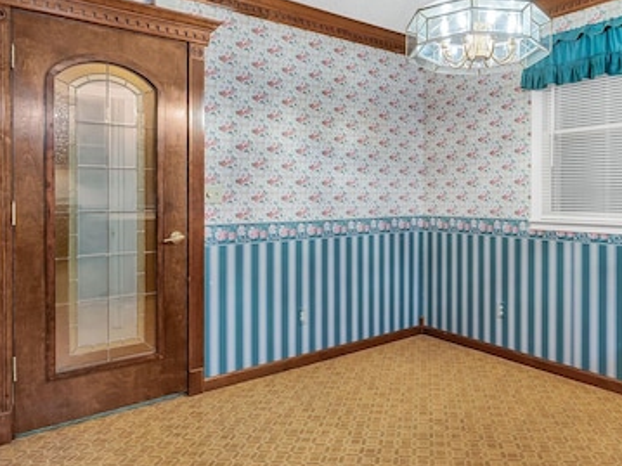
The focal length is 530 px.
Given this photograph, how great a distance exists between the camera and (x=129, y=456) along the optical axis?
111 inches

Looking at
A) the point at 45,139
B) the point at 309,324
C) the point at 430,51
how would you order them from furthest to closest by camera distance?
1. the point at 309,324
2. the point at 45,139
3. the point at 430,51

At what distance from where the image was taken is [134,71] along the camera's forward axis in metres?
3.29

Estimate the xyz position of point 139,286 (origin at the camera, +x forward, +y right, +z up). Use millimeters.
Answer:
(3409, -1007, -314)

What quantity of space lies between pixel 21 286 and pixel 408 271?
289 cm

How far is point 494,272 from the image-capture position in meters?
4.10

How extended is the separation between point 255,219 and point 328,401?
1.32 meters

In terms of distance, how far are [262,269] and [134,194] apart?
1020 mm

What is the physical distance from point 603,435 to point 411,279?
222 centimetres

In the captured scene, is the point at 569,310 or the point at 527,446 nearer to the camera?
the point at 527,446

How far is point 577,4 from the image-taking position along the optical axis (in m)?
3.37

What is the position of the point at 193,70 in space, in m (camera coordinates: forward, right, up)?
(3.47, -0.73, 1.04)

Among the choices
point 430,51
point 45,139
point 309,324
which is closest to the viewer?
point 430,51

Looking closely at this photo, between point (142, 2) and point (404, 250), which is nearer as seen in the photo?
point (142, 2)

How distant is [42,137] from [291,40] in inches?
70.8

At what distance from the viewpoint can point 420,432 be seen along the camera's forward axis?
2.88 meters

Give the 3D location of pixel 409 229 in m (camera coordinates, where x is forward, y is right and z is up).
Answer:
(4.69, 0.89, 0.03)

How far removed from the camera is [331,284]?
4.26m

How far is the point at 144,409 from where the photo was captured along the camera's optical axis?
3390mm

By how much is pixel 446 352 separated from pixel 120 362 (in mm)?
2380

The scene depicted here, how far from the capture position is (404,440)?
2.80m

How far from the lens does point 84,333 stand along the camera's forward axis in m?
3.27
